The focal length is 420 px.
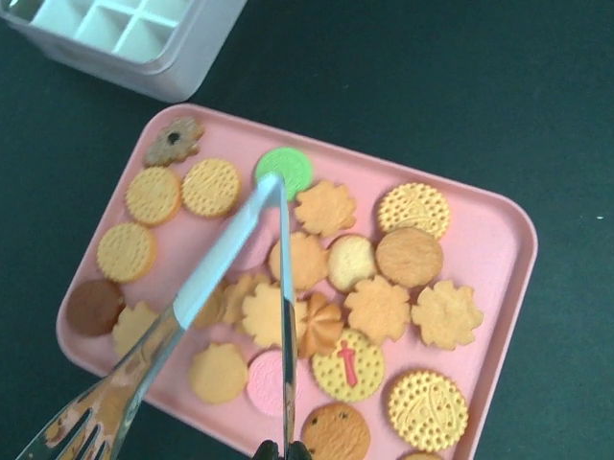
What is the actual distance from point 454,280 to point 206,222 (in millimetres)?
184

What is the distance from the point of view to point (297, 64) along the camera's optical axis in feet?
1.133

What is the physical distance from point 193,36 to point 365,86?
140 millimetres

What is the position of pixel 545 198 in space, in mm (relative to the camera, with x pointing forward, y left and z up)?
(293, -162, 21)

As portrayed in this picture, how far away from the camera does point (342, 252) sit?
29.3cm

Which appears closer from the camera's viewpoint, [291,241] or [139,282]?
[291,241]

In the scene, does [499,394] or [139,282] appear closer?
[499,394]

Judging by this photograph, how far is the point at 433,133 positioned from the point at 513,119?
0.186 feet

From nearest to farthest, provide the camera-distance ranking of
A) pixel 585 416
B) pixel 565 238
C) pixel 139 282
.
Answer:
pixel 585 416
pixel 565 238
pixel 139 282

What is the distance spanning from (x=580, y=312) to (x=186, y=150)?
300 millimetres

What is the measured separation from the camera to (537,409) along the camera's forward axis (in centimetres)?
26.4

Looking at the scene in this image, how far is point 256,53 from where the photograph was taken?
354 mm

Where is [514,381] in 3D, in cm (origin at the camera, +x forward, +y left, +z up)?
(26.9, -13.1, -9.6)

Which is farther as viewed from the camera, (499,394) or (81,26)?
(81,26)

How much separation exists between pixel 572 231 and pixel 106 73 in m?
0.382

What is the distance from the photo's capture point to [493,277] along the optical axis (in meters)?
0.283

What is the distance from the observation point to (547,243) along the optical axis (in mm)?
286

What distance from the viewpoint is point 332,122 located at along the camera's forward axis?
32.9cm

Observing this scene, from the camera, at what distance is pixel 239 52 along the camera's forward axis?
35.6cm

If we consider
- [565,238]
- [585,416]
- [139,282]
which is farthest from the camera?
[139,282]

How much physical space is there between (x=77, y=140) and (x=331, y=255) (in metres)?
0.251

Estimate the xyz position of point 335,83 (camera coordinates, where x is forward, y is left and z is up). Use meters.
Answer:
(0.336, -0.022, 0.117)

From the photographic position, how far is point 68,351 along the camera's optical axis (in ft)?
0.984
